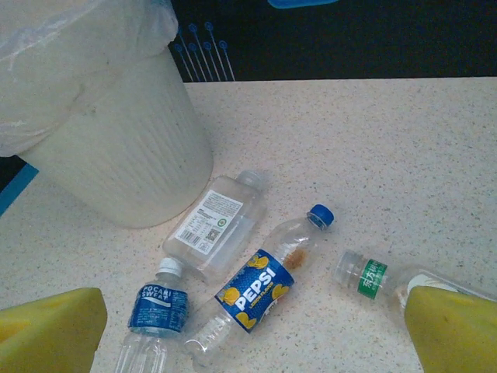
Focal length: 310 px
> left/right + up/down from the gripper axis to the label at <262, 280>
The alignment correction needed for the label at <262, 280> in the gripper frame is 1.2 centimetres to the right and 16.3 centimetres down.
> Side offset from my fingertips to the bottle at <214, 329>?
For the bottle at <214, 329>: 3.9 centimetres to the left.
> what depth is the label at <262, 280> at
The label at <262, 280> sits about 33.2 centimetres away.
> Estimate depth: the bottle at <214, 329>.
31.8 centimetres or so.
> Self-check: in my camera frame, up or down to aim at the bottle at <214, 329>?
Head down to aim at the bottle at <214, 329>.
